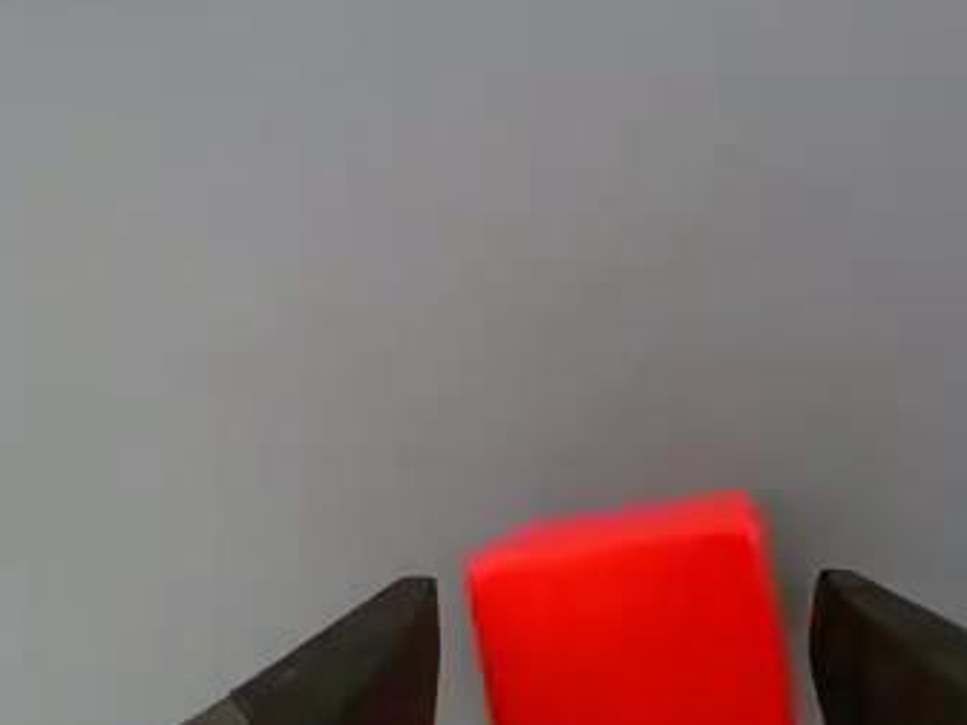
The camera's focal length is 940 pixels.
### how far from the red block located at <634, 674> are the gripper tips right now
Roughly 0.021 m.

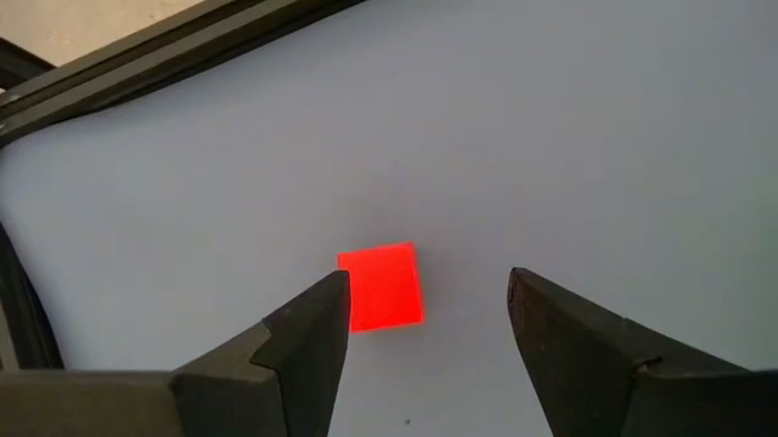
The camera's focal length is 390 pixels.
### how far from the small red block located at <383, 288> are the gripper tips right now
Roughly 0.043 m.

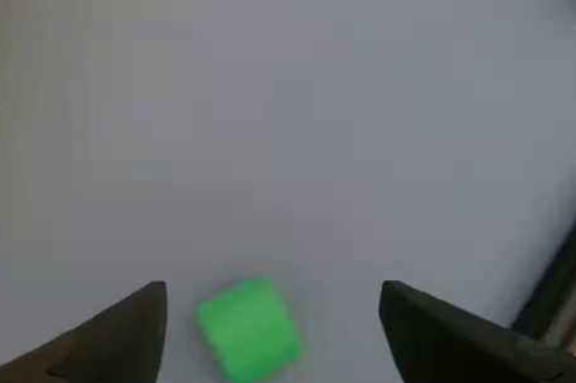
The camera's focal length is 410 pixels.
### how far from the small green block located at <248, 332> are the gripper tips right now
Roughly 0.041 m.

